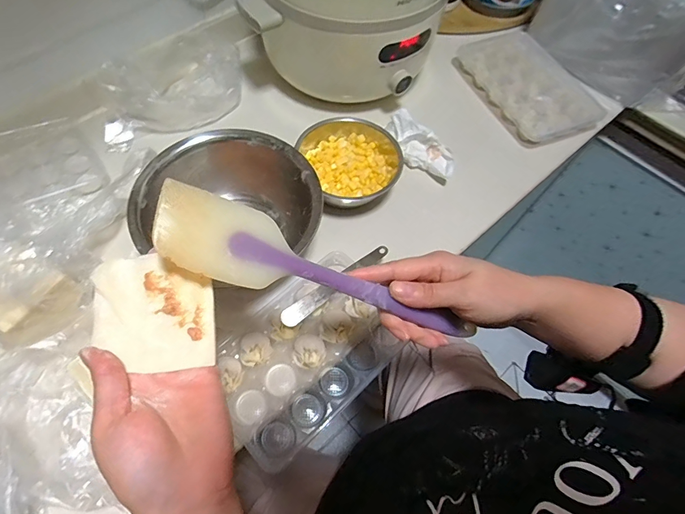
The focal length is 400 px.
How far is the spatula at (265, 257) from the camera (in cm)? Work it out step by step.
Opposite edges: (155, 213), (474, 333)
True span: about 24.8 cm
Apparent span = sqrt((474 - 155)^2 + (333 - 213)^2) = 341 px
Distance = focal length * true span / apparent span = 400 * 24.8 / 341 = 29.1 cm
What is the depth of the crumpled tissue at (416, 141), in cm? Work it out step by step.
Opposite edges: (390, 120), (450, 177)
True span: about 11.7 cm
Apparent span = sqrt((450 - 390)^2 + (177 - 120)^2) = 83 px
Distance = focal length * true span / apparent span = 400 * 11.7 / 83 = 56.4 cm
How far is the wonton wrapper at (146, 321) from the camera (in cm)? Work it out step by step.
Opposite edges: (93, 313), (214, 313)
True span: about 7.9 cm
Apparent span = 214 - 93 = 121 px
Distance = focal length * true span / apparent span = 400 * 7.9 / 121 = 26.1 cm
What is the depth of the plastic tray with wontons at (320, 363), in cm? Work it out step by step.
Opposite edges: (283, 281), (283, 468)
True span: about 21.0 cm
Apparent span = 468 - 281 = 187 px
Distance = focal length * true span / apparent span = 400 * 21.0 / 187 = 44.9 cm
